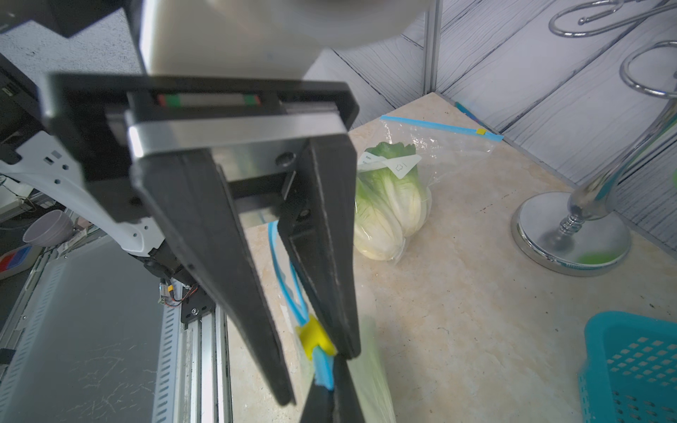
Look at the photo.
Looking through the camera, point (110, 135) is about 0.067 meters away.
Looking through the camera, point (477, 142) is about 0.532 meters away.
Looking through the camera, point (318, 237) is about 0.088 meters away.
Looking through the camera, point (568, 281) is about 0.351 meters away.
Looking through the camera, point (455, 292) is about 0.382 meters away.
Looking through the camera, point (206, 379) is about 0.401 meters away.
